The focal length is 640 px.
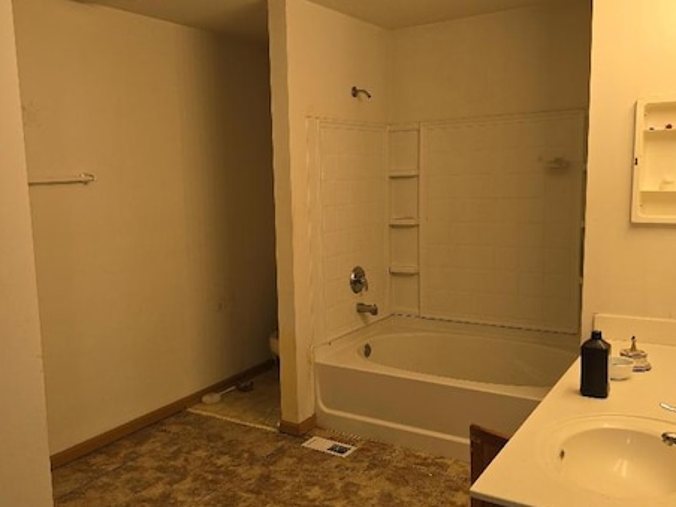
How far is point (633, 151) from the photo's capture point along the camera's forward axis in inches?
102

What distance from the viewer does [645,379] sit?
2.18 metres

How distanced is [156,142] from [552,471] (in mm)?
2987

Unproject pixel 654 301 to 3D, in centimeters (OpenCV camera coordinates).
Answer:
(125, 19, 260)

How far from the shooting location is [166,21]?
379 centimetres

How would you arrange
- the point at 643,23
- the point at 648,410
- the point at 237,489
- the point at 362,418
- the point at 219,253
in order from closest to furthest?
the point at 648,410, the point at 643,23, the point at 237,489, the point at 362,418, the point at 219,253

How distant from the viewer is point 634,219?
8.52 ft

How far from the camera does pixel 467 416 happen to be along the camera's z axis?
3268mm

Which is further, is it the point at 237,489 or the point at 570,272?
the point at 570,272

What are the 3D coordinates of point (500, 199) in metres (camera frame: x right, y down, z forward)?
(1.01, -0.34, 4.09)

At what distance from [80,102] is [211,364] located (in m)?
1.89

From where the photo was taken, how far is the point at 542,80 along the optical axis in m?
3.88

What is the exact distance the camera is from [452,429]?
3.31 m

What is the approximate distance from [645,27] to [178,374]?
3.10 m

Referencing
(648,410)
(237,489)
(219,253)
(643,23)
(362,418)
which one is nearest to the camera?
(648,410)

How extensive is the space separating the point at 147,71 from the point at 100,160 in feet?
2.11

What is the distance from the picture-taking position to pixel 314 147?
3.61 metres

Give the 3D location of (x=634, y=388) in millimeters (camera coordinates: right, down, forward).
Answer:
(945, 430, 2091)

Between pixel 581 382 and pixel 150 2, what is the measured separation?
281cm

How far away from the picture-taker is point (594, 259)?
8.87 ft

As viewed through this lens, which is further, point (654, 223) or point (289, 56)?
point (289, 56)

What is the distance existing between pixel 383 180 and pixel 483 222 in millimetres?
716

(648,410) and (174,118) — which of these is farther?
(174,118)
